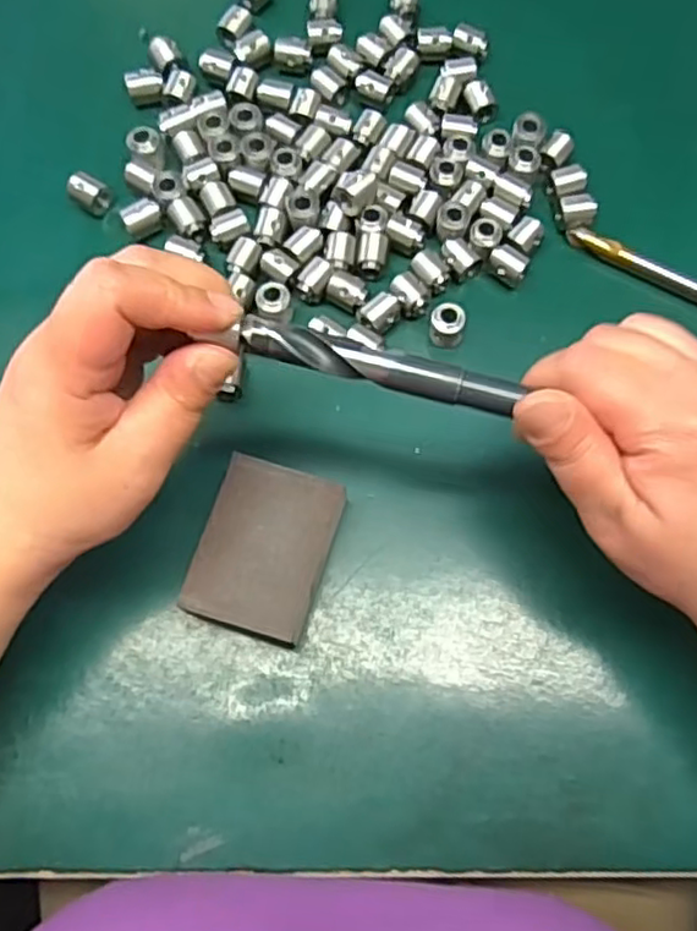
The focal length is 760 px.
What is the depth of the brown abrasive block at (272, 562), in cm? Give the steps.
Edges: (291, 468), (238, 631)
True span ≈ 7.2 cm
Span in the image = √((291 - 238)² + (631 - 468)²) = 171 px
Depth = focal length · true span / span in the image = 760 · 7.2 / 171 = 32.0 cm
